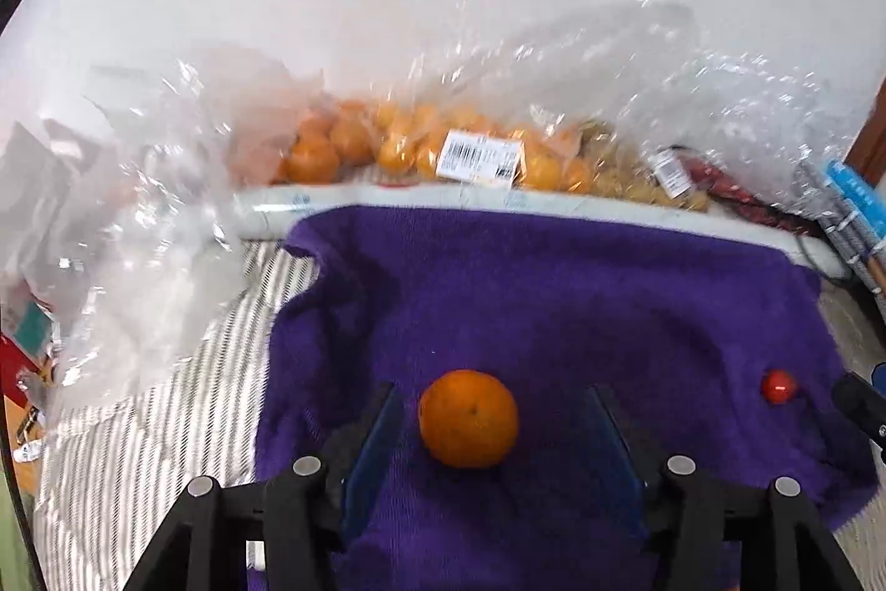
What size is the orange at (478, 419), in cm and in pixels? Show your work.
Physical size ≈ 4.0 cm
Edge pixels: (418, 419), (517, 419)
Apparent size = 517 − 418 = 99 px
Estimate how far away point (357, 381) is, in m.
0.168
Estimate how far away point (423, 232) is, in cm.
20.7
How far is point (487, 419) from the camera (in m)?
0.144
